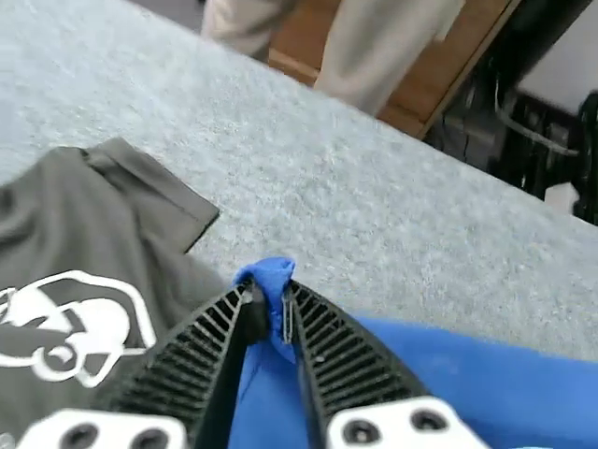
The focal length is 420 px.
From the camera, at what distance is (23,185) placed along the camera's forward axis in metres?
0.317

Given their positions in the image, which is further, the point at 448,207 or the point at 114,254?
the point at 448,207

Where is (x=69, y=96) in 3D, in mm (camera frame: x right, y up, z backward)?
(-190, 107, -371)

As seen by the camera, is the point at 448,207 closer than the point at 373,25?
Yes

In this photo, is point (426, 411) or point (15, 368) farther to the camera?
point (15, 368)

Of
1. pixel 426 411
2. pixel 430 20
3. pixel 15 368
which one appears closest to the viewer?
pixel 426 411

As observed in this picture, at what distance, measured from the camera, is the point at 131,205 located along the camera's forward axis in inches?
12.65

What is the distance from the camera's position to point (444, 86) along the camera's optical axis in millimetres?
805

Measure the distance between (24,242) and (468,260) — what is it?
33.1cm

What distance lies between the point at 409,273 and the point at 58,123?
0.312 metres

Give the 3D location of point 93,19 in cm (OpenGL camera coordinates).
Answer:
(-19.3, 19.9, -42.2)

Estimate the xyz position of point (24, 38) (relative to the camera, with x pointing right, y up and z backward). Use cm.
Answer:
(-24.6, 16.9, -39.6)

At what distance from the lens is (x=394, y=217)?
0.355m

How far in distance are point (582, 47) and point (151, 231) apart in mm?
1230

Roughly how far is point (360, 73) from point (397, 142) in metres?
0.300

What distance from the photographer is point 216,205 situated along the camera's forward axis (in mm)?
337

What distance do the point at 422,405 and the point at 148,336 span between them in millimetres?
227

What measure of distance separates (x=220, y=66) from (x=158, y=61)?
0.058 metres

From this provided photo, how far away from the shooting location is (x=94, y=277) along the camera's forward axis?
0.933 ft

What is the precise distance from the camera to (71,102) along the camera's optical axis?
14.48 inches

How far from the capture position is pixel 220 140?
369 mm

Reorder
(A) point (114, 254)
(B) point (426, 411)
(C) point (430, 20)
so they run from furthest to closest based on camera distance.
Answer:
(C) point (430, 20), (A) point (114, 254), (B) point (426, 411)

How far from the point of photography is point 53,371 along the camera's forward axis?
0.804 ft
